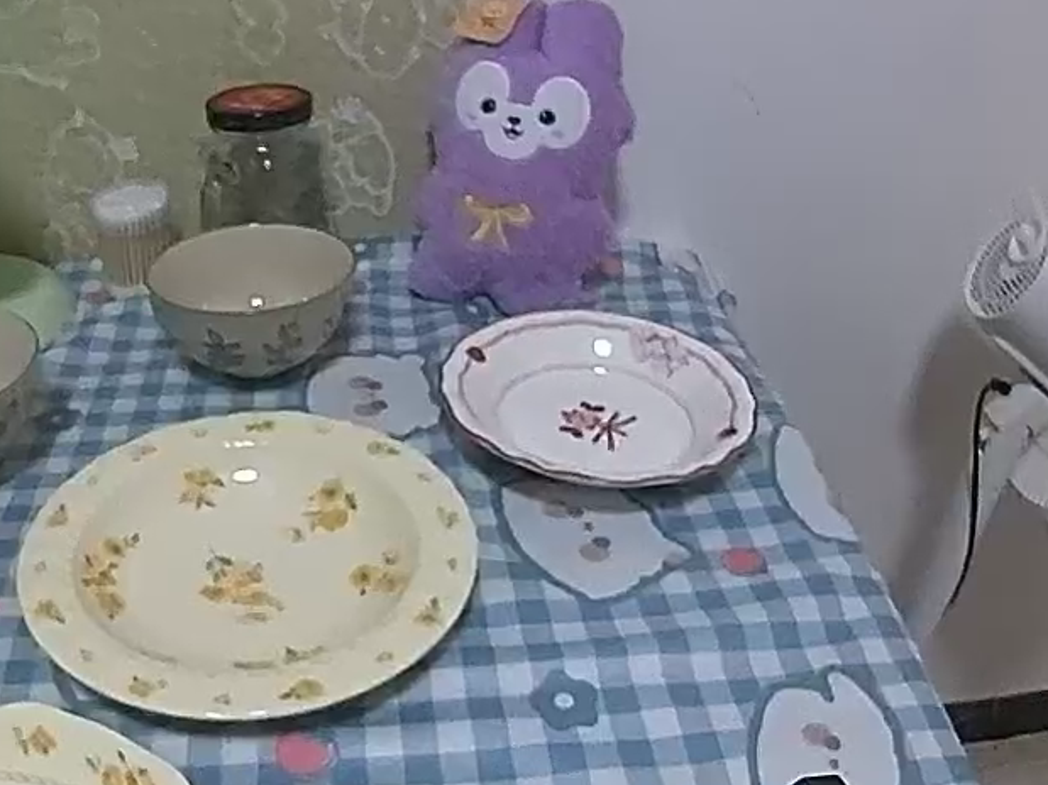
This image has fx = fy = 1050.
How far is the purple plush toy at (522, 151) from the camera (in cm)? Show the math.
True span ≈ 12.2 cm
Edges: (432, 135), (612, 168)
Apparent span = √((612 - 432)² + (168 - 135)²) = 183 px
Depth = focal length · true span / apparent span = 1050 · 12.2 / 183 = 70.0 cm
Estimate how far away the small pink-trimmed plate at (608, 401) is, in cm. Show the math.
True span ≈ 17.5 cm
Edges: (442, 383), (755, 416)
Apparent span = √((755 - 442)² + (416 - 383)²) = 315 px
Depth = focal length · true span / apparent span = 1050 · 17.5 / 315 = 58.3 cm
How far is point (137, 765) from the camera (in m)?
0.367
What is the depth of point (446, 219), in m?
0.678
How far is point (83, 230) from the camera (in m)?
0.774
